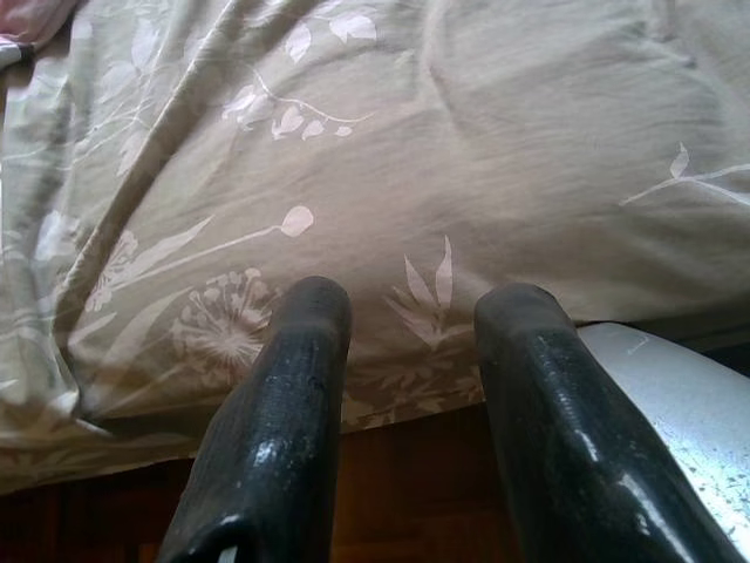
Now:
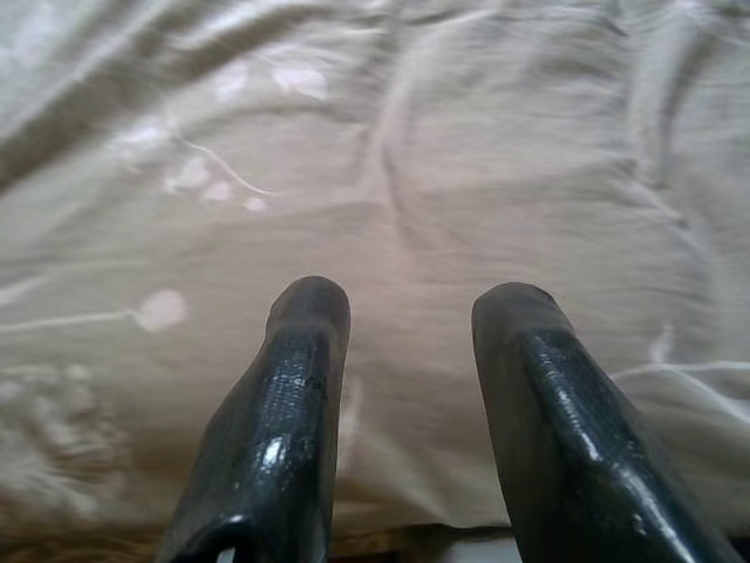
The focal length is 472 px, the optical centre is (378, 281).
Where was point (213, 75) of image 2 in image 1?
[286, 41]
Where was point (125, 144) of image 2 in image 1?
[237, 112]
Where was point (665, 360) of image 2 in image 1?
[682, 175]
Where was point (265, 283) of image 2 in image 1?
[365, 185]
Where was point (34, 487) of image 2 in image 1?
[243, 354]
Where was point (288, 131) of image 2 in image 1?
[354, 70]
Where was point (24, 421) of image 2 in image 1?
[226, 312]
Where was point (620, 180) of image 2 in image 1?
[631, 41]
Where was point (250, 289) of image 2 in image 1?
[355, 192]
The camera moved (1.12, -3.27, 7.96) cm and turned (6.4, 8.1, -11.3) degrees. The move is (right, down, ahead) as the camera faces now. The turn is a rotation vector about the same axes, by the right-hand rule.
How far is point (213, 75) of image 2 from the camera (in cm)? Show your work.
Match in image 1: (286, 41)
Lens distortion: small
With the camera's turn undone = (286, 41) rotated by (-6.4, -8.1, 11.3) degrees = (265, 78)
Disparity in x = 265 - 213 = 52 px
Pixels from centre = 265 - 378 = -113 px
Depth = (focal length * move right - pixels from centre * move ahead) / disparity = (472 * 1.12 - (-113) * 7.96) / 52 = (528.64 - (-899.48)) / 52 = 1428.12 / 52 = 27.5 cm
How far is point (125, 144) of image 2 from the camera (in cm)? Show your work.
Match in image 1: (237, 112)
Lens distortion: small
With the camera's turn undone = (237, 112) rotated by (-6.4, -8.1, 11.3) degrees = (200, 132)
Disparity in x = 200 - 125 = 75 px
Pixels from centre = 200 - 378 = -178 px
Depth = (focal length * move right - pixels from centre * move ahead) / disparity = (472 * 1.12 - (-178) * 7.96) / 75 = (528.64 - (-1416.88)) / 75 = 1945.52 / 75 = 25.9 cm
